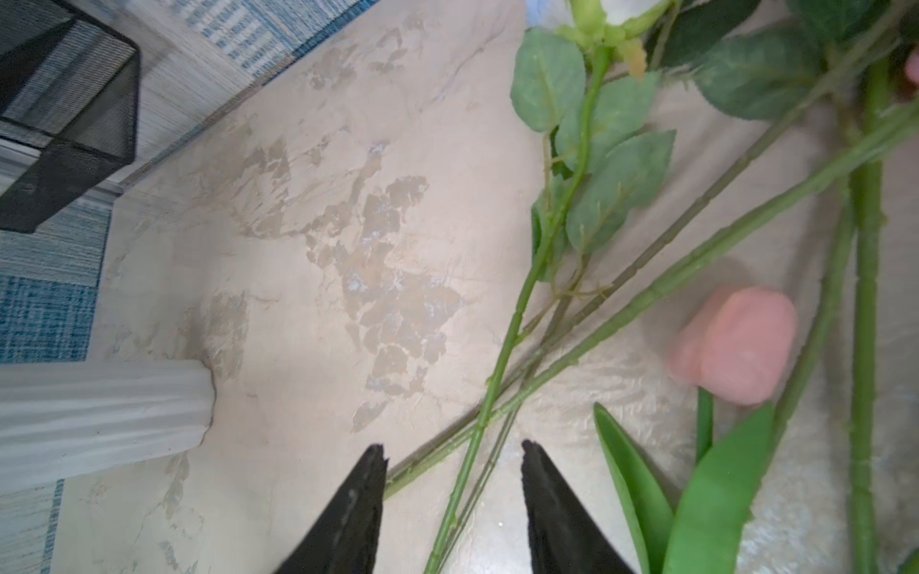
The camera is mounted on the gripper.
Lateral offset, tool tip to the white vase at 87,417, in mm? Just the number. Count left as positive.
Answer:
268
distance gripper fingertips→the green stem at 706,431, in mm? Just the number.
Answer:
109
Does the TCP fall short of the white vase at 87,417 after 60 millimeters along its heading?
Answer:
Yes.
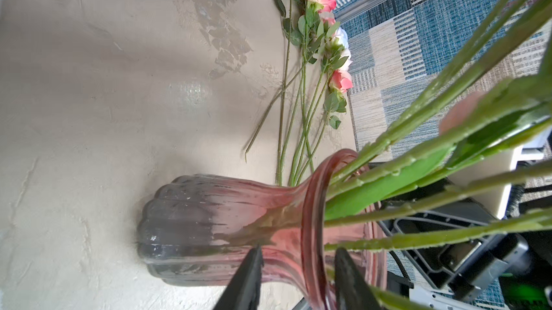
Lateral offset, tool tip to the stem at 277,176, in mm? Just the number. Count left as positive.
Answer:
35
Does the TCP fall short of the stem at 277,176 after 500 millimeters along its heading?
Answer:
No.
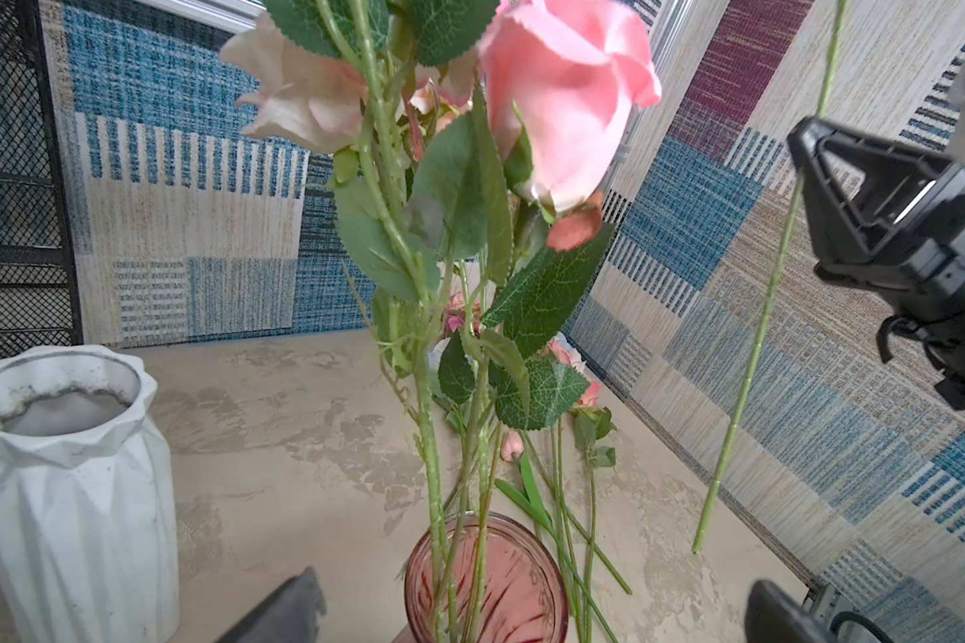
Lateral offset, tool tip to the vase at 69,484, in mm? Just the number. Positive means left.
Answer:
228
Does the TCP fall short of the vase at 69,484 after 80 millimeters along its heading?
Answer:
Yes.
